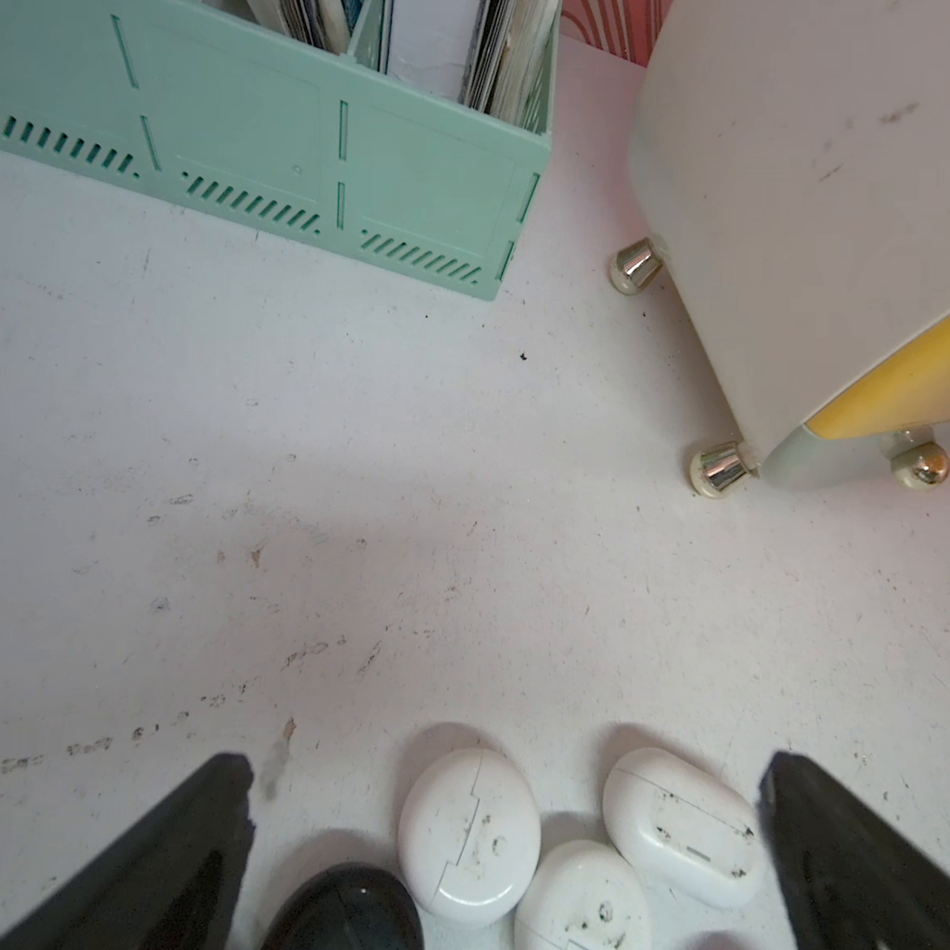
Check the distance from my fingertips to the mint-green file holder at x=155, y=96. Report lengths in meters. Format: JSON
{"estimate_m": 0.263}
